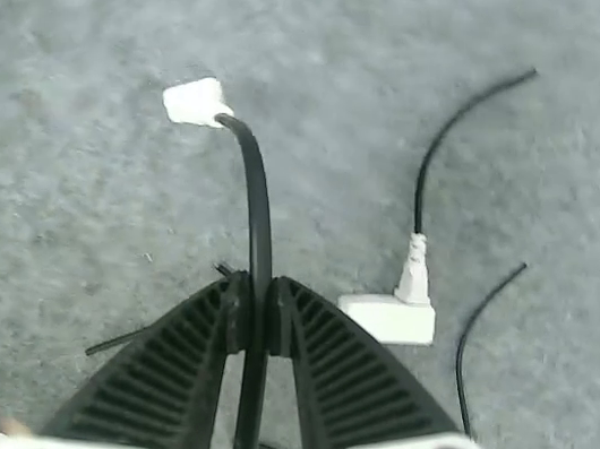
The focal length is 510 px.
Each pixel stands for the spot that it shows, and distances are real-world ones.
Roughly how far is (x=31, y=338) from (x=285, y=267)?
138 mm

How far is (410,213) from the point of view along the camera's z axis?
306 millimetres

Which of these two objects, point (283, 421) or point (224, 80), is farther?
point (283, 421)

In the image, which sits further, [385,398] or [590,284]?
[590,284]

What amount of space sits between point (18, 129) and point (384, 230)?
200 millimetres

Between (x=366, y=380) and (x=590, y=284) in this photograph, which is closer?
(x=366, y=380)

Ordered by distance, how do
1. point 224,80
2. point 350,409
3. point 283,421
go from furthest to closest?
point 283,421
point 224,80
point 350,409

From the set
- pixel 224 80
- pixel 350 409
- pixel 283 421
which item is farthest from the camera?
pixel 283 421

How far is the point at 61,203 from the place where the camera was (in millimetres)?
254

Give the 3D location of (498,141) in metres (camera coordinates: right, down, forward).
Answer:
(0.119, -0.050, 0.312)

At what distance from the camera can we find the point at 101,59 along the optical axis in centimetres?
24.4

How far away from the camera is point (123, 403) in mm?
86

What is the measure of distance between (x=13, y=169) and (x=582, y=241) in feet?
1.123

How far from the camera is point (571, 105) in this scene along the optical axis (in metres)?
0.320

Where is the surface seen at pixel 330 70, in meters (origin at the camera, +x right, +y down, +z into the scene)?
(0.016, -0.083, 0.274)

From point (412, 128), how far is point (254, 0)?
0.368ft

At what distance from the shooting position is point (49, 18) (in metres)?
0.235

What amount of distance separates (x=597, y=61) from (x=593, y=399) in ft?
0.771

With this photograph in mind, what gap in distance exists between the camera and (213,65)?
0.847 feet

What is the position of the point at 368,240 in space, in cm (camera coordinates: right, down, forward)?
(4.0, 0.9, 30.2)

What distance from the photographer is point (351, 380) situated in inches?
3.75

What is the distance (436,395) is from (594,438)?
14.0cm

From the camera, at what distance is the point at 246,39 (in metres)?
0.260
